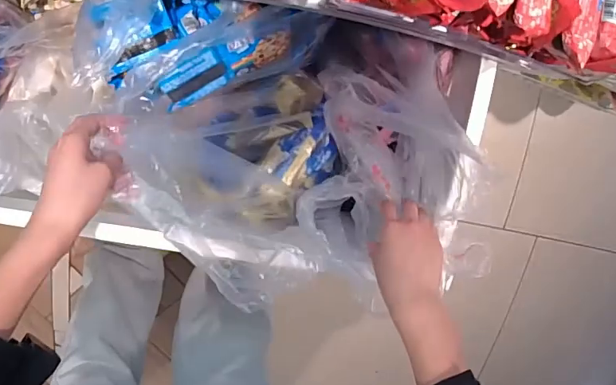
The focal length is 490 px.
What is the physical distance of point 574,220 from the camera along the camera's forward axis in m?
1.095

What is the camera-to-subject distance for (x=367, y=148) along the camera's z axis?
0.553 m

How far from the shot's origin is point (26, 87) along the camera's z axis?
1.812 feet

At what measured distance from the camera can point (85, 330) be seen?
1.883ft

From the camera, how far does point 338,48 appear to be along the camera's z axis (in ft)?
2.029

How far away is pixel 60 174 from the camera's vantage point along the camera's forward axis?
0.326m
